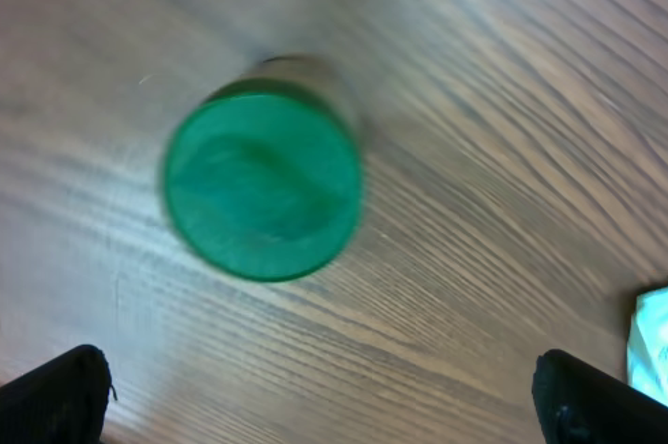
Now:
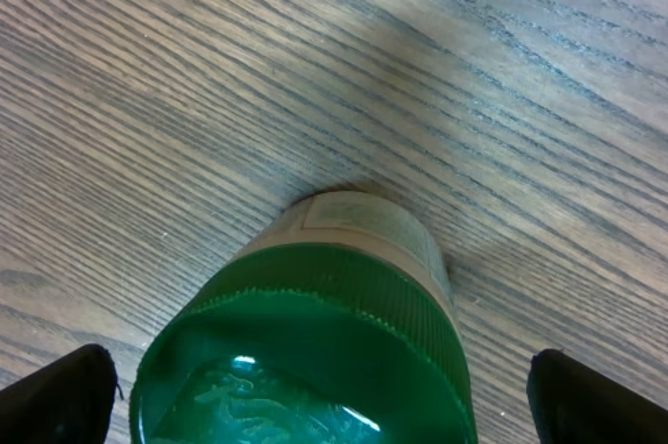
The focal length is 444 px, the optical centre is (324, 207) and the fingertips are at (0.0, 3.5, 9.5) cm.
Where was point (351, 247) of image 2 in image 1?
[298, 82]
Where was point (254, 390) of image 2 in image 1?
[244, 154]
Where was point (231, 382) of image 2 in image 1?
[230, 148]
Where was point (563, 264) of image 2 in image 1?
[437, 134]
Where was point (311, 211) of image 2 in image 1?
[271, 68]
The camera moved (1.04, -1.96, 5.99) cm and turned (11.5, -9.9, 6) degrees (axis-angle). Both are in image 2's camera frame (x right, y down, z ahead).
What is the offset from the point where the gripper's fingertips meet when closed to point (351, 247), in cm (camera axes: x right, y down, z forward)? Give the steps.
Same point in image 1: (298, 82)
Lens distortion: small
Corrected for the turn = (298, 82) rotated by (-11.5, 9.9, -6) degrees = (367, 173)
Shift in y = 173 - 247 = -74 px
Pixels from centre = 173 - 207 = -34 px
Depth = (focal length × move down - pixels from centre × move ahead) / shift = (444 × (-1.96) - (-34) × 5.99) / (-74) = (-870.24 - (-203.66)) / (-74) = -666.58 / (-74) = 9.0 cm
Right of the camera = (x - centre x) × depth / focal length = (351 - 324) × 9.0 / 444 = 0.5 cm
Down from the camera = (y - centre y) × depth / focal length = (247 - 207) × 9.0 / 444 = 0.8 cm
Offset = (right, down, depth) - fingertips = (0.5, 0.8, 9.0) - (0.0, 3.5, 9.5) = (0.5, -2.7, -0.5) cm
Between the fingers? no
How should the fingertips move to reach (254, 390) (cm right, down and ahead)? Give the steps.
Same point in image 1: (244, 154)
Lens distortion: small
Corrected for the turn = (244, 154) rotated by (-11.5, 9.9, -6) degrees = (321, 248)
Shift in y = 248 - 390 = -142 px
Pixels from centre = 248 - 207 = 41 px
Depth = (focal length × move down - pixels from centre × move ahead) / shift = (444 × (-1.96) - 41 × 5.99) / (-142) = (-870.24 - 245.59) / (-142) = -1115.83 / (-142) = 7.9 cm
Right of the camera = (x - centre x) × depth / focal length = (254 - 324) × 7.9 / 444 = -1.2 cm
Down from the camera = (y - centre y) × depth / focal length = (390 - 207) × 7.9 / 444 = 3.3 cm
Offset = (right, down, depth) - fingertips = (-1.2, 3.3, 7.9) - (0.0, 3.5, 9.5) = (-1.2, -0.2, -1.6) cm
Between the fingers? yes
